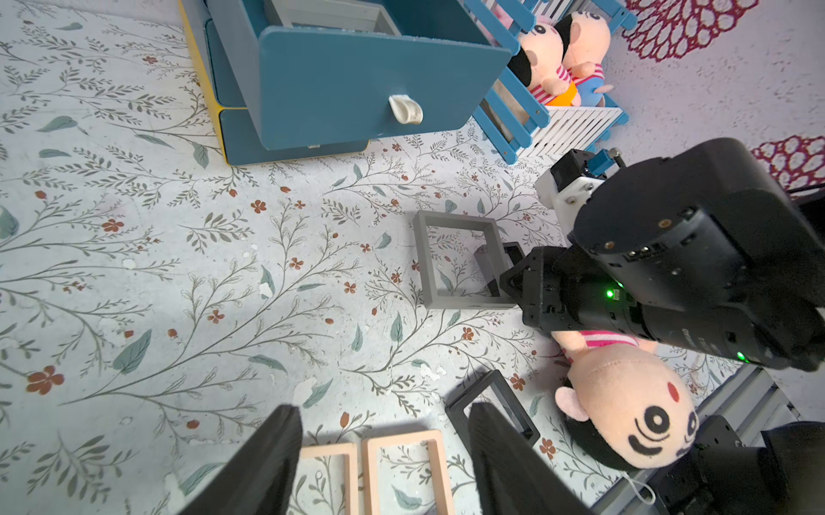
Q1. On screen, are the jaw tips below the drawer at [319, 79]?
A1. yes

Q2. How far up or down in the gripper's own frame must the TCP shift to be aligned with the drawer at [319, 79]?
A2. 9.7 cm up

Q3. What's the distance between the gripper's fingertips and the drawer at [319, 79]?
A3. approx 15.8 cm

